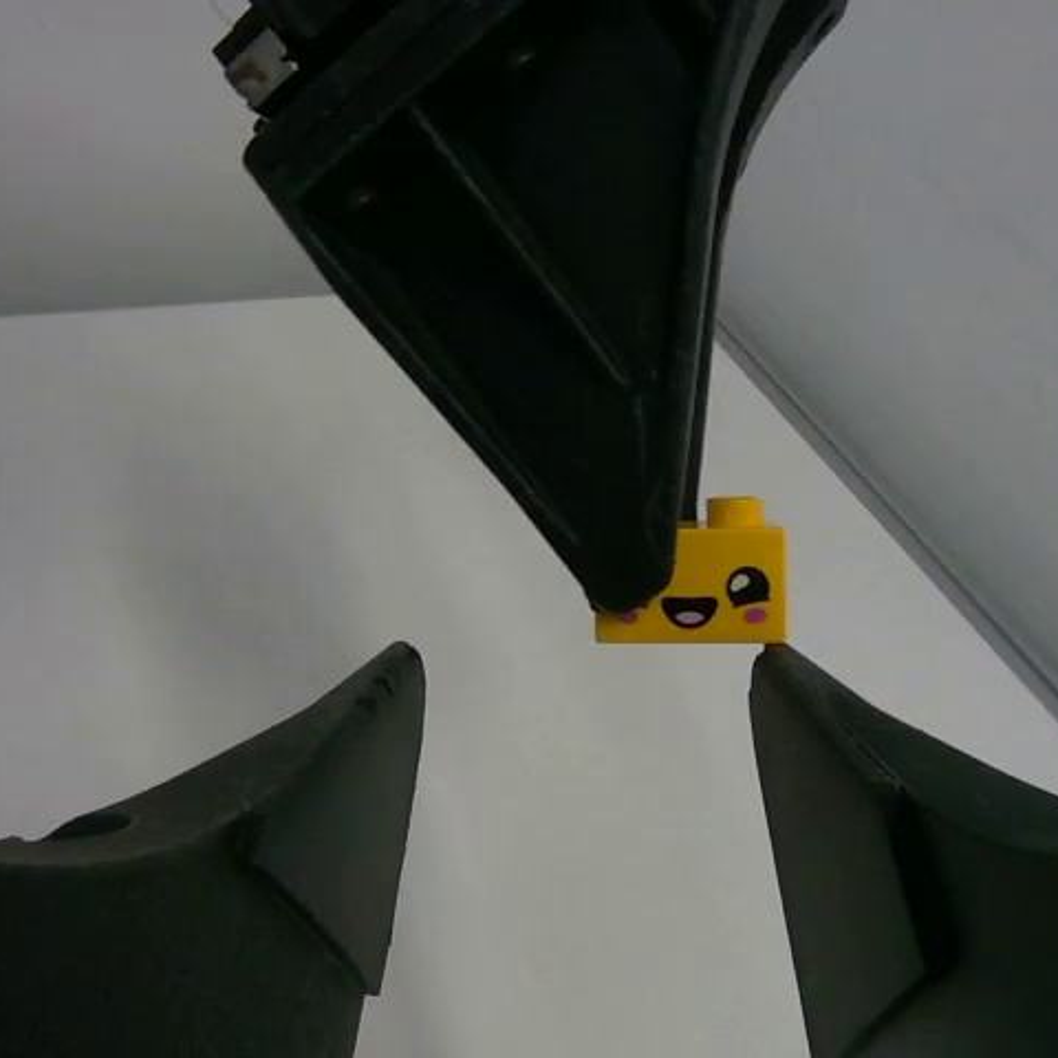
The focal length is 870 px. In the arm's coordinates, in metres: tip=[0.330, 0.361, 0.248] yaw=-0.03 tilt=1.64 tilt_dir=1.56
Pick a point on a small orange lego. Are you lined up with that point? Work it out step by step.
Small orange lego: pixel (724, 596)
Going straight down, the gripper lands at: (587, 671)
Offset right in the image ~ 0.017 m
Offset up in the image ~ 0.004 m
Image right, in the arm's axes = (cos(yaw), sin(yaw)) = (cos(-0.03), sin(-0.03)) = (1.000, -0.030)
Image up, in the arm's axes = (-sin(yaw), cos(yaw)) = (0.030, 1.000)
Move = offset right * image right + offset up * image up = 0.017 * (1.000, -0.030) + 0.004 * (0.030, 1.000) = (0.017, 0.003) m
New position = tip + move = (0.330, 0.361) + (0.017, 0.003) = (0.347, 0.364) m
Length of the move = sqrt(0.017**2 + 0.003**2) = 0.017 m
Lined up (within 0.02 m)? 0.017 < 0.02, so yes
